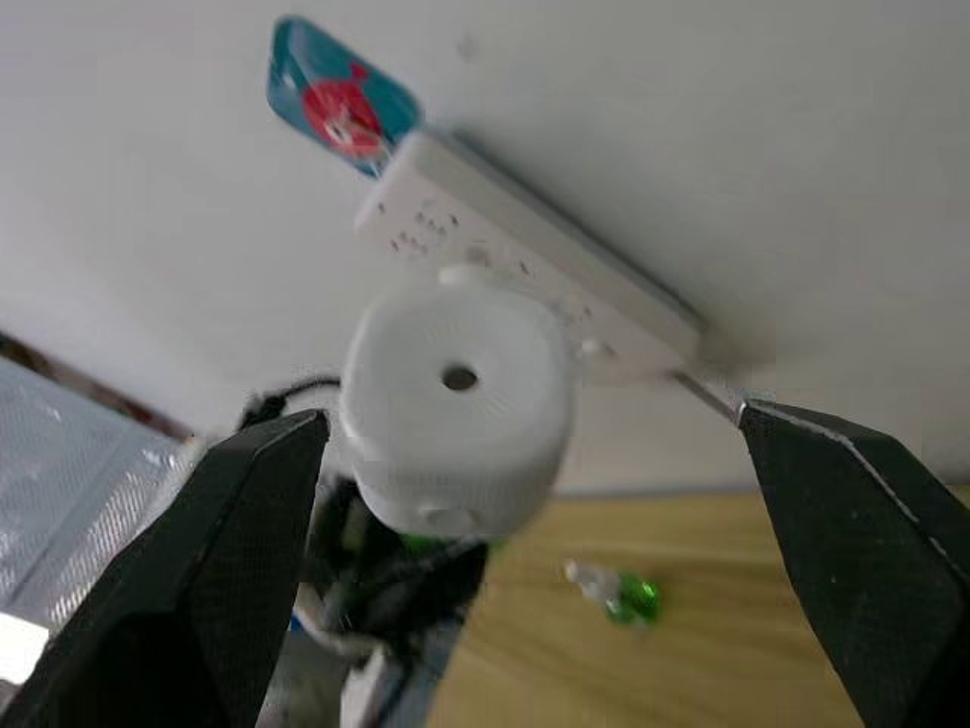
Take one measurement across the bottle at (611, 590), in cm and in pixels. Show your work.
True size ≈ 3.9 cm
Opposite edges: (606, 615), (616, 570)
Size in the image = √((616 - 606)² + (615 - 570)²) = 46 px
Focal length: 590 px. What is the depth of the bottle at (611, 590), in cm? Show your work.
Distance from the camera = focal length × true size / size in the image = 590 × 3.9 / 46 = 50.0 cm
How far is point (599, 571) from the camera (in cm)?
47.0
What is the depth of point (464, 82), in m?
0.253
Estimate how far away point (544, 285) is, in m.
0.304
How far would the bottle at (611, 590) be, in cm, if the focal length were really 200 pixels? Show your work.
Distance from the camera = focal length × true size / size in the image = 200 × 3.9 / 46 = 17.0 cm
